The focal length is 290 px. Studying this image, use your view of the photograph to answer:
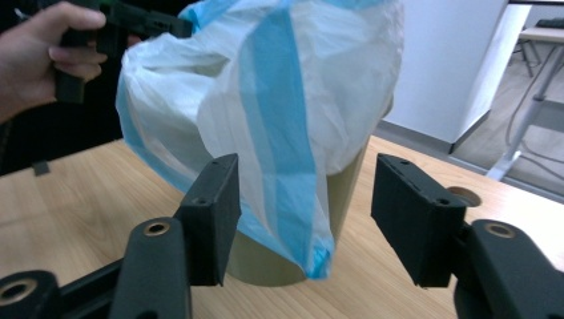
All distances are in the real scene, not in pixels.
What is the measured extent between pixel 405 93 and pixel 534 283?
1.932 metres

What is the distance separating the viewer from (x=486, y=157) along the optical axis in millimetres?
1686

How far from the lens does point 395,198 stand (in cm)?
9.1

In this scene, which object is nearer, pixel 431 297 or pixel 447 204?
pixel 447 204

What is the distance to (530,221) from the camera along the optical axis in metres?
0.394

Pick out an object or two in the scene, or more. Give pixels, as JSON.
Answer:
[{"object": "bin", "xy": [346, 185]}]

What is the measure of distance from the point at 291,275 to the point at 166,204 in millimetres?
221

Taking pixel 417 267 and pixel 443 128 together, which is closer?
pixel 417 267

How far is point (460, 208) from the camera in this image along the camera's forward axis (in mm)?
72

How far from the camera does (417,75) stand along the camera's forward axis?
170.3 cm

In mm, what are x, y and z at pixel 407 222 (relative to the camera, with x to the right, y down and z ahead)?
(37, 19, 84)

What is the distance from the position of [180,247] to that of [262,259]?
0.766ft

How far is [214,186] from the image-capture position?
83 millimetres

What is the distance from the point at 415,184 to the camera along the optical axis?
0.084 meters

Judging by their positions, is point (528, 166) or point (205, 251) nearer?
point (205, 251)

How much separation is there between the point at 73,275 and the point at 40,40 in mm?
245

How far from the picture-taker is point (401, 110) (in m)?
1.854

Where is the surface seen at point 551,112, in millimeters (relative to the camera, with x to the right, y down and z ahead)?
(1334, -232, 1421)
